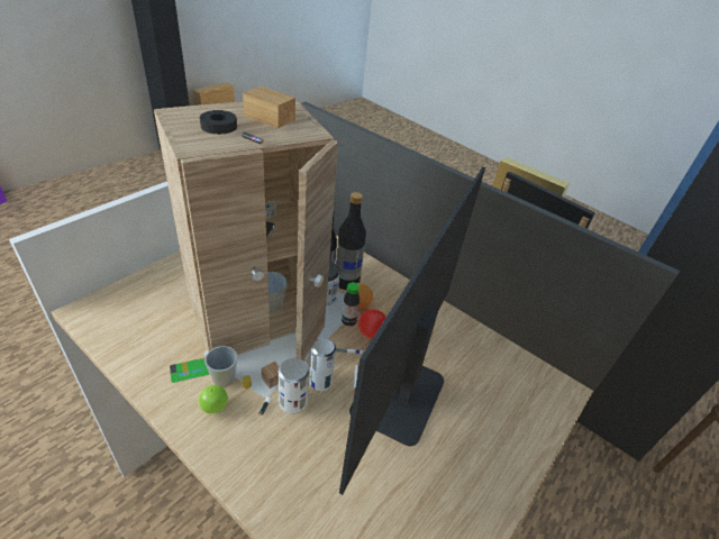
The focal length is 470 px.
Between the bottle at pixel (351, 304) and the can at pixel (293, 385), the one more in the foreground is the can.
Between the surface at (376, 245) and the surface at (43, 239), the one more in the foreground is the surface at (43, 239).
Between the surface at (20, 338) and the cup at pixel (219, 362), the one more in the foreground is the cup at pixel (219, 362).
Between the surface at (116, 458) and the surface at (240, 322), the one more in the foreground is the surface at (240, 322).
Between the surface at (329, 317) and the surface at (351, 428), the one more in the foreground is the surface at (351, 428).
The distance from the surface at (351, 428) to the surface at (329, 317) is 60 centimeters.
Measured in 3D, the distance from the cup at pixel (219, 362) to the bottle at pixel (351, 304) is 35 centimeters.
